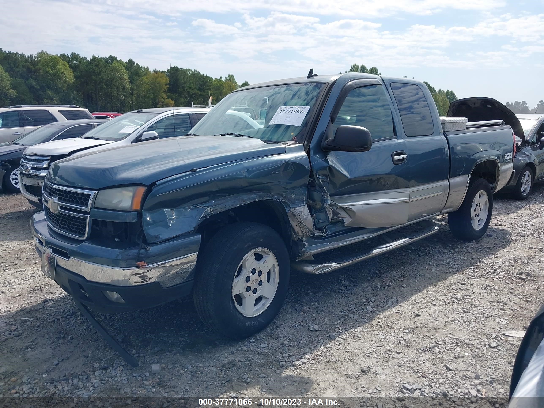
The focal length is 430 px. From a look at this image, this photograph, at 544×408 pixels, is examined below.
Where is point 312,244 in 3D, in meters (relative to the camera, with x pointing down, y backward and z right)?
(0.34, -3.60, 0.34)

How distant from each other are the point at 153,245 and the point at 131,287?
0.96 feet

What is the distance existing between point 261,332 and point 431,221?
2854 mm

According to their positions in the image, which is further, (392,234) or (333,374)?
(392,234)

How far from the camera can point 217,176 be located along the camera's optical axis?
295 centimetres

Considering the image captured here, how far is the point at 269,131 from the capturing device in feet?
12.4

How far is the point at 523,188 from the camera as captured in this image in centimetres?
882

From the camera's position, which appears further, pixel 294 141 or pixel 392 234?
pixel 392 234

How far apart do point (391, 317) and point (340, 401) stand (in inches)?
49.7

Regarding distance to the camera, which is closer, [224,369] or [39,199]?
[224,369]

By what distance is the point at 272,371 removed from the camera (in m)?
2.92

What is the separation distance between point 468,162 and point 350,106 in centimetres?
203

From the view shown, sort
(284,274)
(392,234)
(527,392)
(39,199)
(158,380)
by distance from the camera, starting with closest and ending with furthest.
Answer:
(527,392) → (158,380) → (284,274) → (392,234) → (39,199)

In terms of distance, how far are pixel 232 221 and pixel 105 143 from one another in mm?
5062

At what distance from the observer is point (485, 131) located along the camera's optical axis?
5.50 metres

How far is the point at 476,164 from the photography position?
531 cm

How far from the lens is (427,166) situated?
4543 millimetres

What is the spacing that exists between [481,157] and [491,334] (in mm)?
2678

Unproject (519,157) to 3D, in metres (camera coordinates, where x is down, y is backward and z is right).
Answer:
(-0.94, -8.65, 5.01)

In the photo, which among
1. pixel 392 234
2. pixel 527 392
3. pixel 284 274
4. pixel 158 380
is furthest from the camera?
pixel 392 234

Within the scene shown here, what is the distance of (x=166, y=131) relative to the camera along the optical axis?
314 inches

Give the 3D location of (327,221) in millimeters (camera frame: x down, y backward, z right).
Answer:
(156, -3734, 481)

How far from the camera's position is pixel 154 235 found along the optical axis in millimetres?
2693
